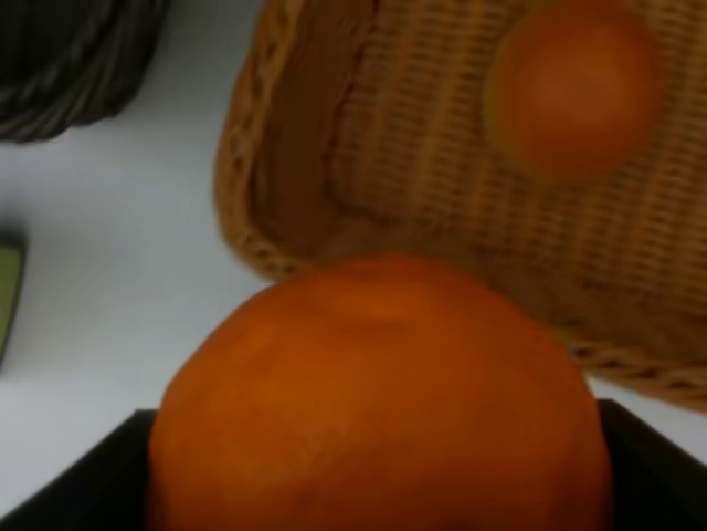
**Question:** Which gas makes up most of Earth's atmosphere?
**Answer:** Nitrogen

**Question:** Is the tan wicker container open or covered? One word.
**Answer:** Open

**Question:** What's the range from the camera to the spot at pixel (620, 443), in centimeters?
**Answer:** The distance between the lens and the spot at pixel (620, 443) is 11.6 cm.

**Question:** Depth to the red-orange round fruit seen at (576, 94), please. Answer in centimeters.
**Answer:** The estimated depth of the red-orange round fruit seen at (576, 94) from the camera is 23.7 cm.

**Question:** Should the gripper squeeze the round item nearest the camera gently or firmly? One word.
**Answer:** Gently

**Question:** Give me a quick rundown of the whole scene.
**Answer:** A big, blurry orange round object fills the bottom of the view, with dark shapes on either side that look like gripper jaws. Behind it, a tan woven basket with a reddish-orange round item in it sits on a white surface. A dark woven object is at the top left, and a bit of something green shows at the left edge.

